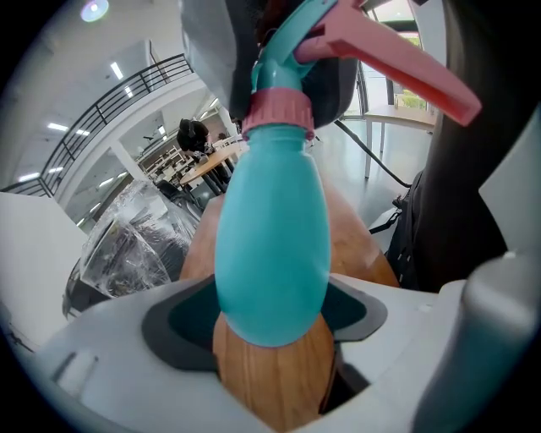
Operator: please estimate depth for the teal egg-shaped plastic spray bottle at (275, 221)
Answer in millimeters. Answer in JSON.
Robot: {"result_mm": 53}
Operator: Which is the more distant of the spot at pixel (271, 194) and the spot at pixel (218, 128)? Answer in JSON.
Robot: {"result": "spot at pixel (218, 128)"}
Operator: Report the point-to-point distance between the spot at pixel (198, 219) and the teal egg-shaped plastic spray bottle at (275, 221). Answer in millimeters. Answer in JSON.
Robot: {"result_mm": 1479}
